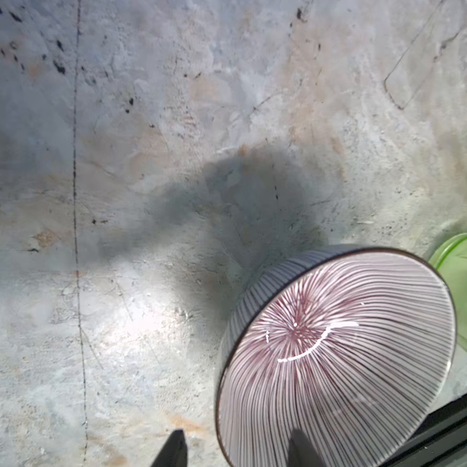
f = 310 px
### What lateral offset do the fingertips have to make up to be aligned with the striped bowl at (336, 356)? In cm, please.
5.7 right

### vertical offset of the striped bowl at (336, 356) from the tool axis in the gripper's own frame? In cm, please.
3.0 down

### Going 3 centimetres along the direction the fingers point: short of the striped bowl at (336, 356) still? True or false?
true

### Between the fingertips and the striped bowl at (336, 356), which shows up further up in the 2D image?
the striped bowl at (336, 356)

